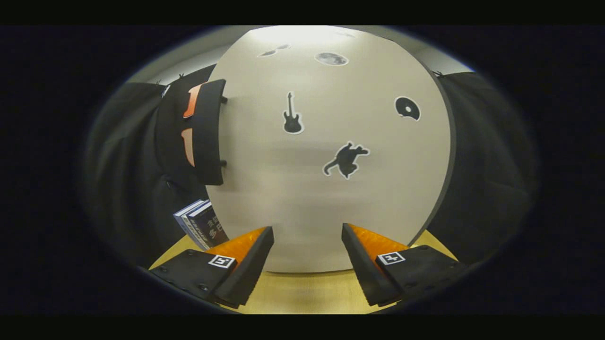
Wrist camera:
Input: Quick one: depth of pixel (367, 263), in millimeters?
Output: 84 mm
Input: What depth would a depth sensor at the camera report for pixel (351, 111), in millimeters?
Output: 165 mm
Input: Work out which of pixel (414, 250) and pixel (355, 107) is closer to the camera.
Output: Pixel (414, 250)
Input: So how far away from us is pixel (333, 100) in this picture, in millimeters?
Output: 160 mm
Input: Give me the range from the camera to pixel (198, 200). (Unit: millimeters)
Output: 490 mm
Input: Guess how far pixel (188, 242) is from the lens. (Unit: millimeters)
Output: 448 mm
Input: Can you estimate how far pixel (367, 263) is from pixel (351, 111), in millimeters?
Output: 177 mm
